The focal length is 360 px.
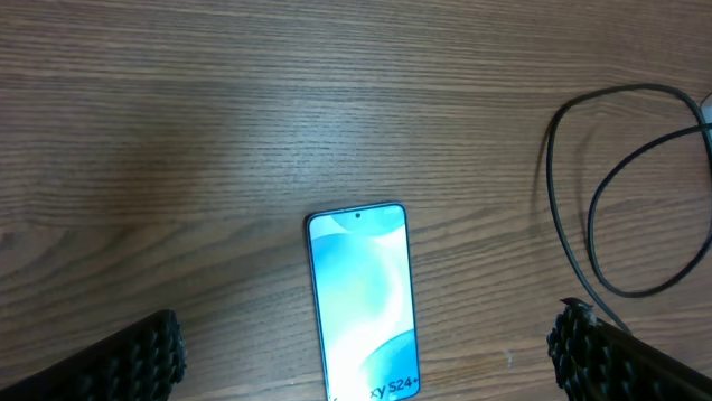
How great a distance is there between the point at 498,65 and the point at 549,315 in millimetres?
228

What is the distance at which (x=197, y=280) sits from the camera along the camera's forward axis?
243 mm

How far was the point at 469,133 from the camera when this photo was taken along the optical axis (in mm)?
292

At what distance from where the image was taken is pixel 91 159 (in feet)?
0.719

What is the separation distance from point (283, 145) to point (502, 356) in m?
0.263

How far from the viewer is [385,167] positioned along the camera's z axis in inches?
10.79

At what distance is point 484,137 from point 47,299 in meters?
0.322

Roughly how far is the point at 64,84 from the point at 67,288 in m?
0.123

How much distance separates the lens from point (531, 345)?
0.330 metres

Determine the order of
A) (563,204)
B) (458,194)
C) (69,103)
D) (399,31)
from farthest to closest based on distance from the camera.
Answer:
(563,204) > (458,194) > (399,31) > (69,103)

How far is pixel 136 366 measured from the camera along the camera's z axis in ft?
0.258

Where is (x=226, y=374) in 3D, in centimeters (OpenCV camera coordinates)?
(-9.1, 12.2, 25.4)

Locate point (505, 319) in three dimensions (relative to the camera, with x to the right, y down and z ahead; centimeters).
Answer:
(13.2, 10.5, 31.9)

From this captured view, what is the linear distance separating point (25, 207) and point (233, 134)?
4.96 inches

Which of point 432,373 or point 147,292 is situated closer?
point 147,292

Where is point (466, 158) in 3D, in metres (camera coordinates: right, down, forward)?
(0.089, -0.034, 0.293)

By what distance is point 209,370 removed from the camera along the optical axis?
25.0 centimetres

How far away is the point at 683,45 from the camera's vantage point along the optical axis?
350 mm

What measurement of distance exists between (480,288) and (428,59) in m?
0.192

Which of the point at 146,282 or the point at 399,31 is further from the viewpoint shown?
the point at 399,31

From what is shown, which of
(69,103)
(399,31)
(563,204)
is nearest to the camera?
(69,103)

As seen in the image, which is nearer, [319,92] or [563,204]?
[319,92]

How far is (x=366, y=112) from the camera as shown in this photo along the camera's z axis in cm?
26.6
